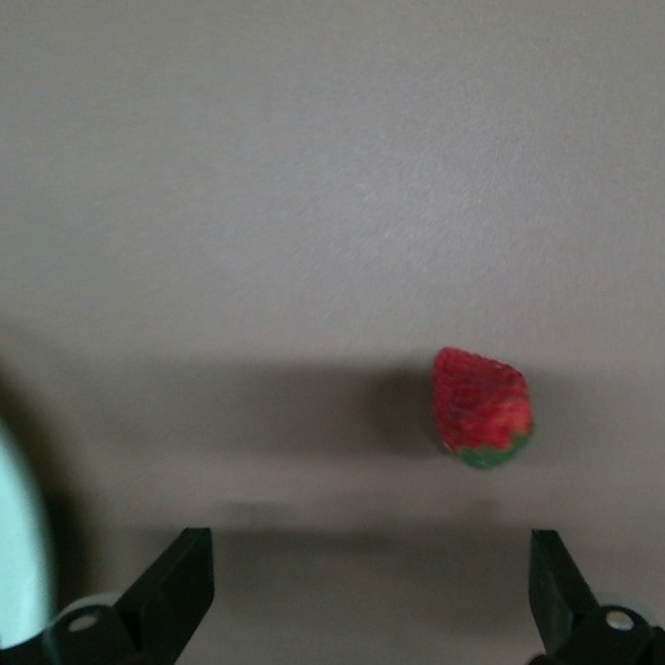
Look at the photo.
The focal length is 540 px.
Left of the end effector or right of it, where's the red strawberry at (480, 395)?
Right

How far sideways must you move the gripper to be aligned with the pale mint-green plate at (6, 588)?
Left: 115 mm

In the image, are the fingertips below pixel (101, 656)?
No

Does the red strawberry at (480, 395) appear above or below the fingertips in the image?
Above

